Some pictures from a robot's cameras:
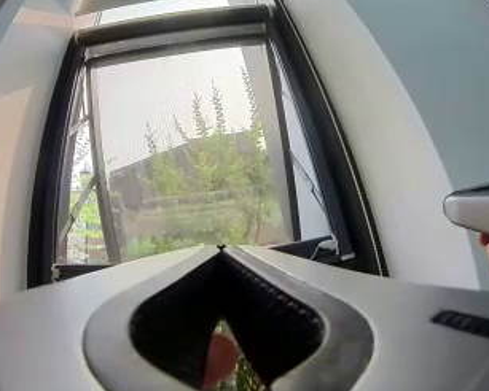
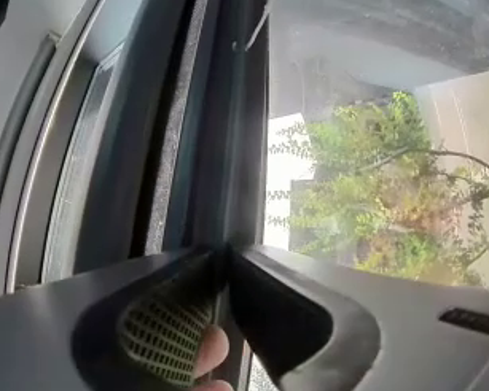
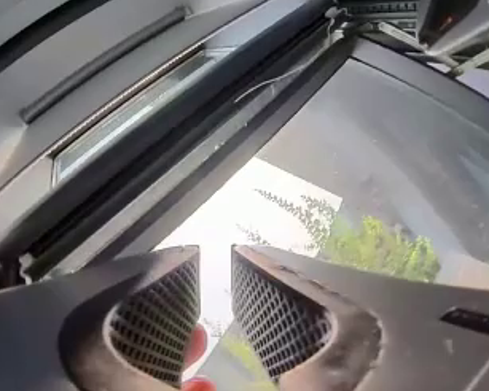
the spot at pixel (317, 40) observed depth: 34 centimetres
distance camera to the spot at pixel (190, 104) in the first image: 77 centimetres
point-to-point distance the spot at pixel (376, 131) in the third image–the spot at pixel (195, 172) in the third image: 30 centimetres
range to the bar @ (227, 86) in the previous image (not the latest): 12 centimetres
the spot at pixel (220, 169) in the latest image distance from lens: 31 centimetres
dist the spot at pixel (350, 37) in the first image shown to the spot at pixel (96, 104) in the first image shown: 81 centimetres
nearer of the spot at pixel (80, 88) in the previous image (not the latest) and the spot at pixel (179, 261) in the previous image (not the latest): the spot at pixel (179, 261) in the previous image (not the latest)
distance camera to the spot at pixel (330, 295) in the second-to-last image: 7 centimetres
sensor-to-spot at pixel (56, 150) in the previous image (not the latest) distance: 60 centimetres
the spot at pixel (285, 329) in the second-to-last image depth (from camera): 8 centimetres
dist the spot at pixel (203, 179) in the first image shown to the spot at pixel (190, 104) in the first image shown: 27 centimetres
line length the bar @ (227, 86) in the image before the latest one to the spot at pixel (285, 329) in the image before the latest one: 11 centimetres
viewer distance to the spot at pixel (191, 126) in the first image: 79 centimetres
